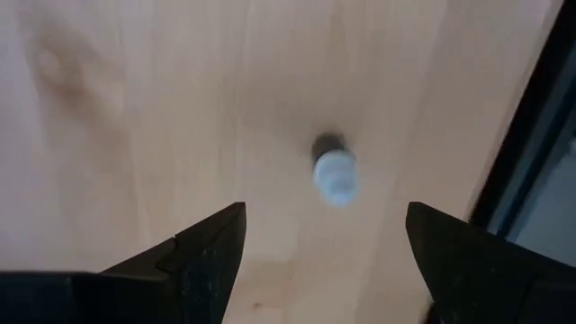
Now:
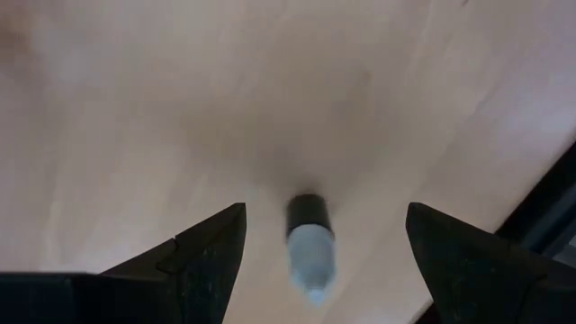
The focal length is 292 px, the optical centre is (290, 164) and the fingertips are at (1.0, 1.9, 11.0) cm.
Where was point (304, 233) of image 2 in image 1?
[327, 158]
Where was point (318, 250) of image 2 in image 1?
[340, 168]
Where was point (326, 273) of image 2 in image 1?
[349, 184]
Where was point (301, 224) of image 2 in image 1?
[323, 155]
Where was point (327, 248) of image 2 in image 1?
[348, 166]
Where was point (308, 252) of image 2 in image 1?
[332, 171]
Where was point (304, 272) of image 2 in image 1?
[330, 184]
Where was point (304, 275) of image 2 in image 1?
[330, 186]
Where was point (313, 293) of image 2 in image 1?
[337, 195]
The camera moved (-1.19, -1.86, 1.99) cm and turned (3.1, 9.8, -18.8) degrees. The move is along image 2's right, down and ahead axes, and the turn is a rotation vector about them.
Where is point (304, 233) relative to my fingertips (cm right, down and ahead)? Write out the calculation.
Same point in image 1: (327, 158)
Lens distortion: small
With the camera's turn undone = (327, 158) rotated by (-3.1, -9.8, 18.8) degrees = (275, 178)
Disparity in y = 178 - 233 = -55 px
Pixels from centre = 178 - 164 = 14 px
Depth = (focal length * move down - pixels from centre * move ahead) / disparity = (292 * (-1.86) - 14 * 1.99) / (-55) = (-543.12 - 27.86) / (-55) = -570.98 / (-55) = 10.4 cm
Right of the camera = (x - centre x) * depth / focal length = (304 - 290) * 10.4 / 292 = 0.5 cm
Down from the camera = (y - centre y) * depth / focal length = (233 - 164) * 10.4 / 292 = 2.5 cm
Offset = (right, down, depth) - fingertips = (0.5, 2.5, 10.4) - (1.0, 1.9, 11.0) = (-0.5, 0.6, -0.6) cm
Would closing now pinch that exact spot? yes
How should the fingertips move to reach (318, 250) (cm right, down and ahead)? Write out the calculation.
Same point in image 1: (340, 168)
Lens distortion: small
With the camera's turn undone = (340, 168) rotated by (-3.1, -9.8, 18.8) degrees = (284, 191)
Disparity in y = 191 - 250 = -59 px
Pixels from centre = 191 - 164 = 27 px
Depth = (focal length * move down - pixels from centre * move ahead) / disparity = (292 * (-1.86) - 27 * 1.99) / (-59) = (-543.12 - 53.73) / (-59) = -596.85 / (-59) = 10.1 cm
Right of the camera = (x - centre x) * depth / focal length = (318 - 290) * 10.1 / 292 = 1.0 cm
Down from the camera = (y - centre y) * depth / focal length = (250 - 164) * 10.1 / 292 = 3.0 cm
Offset = (right, down, depth) - fingertips = (1.0, 3.0, 10.1) - (1.0, 1.9, 11.0) = (0.0, 1.1, -0.9) cm
Would closing now pinch that exact spot? yes
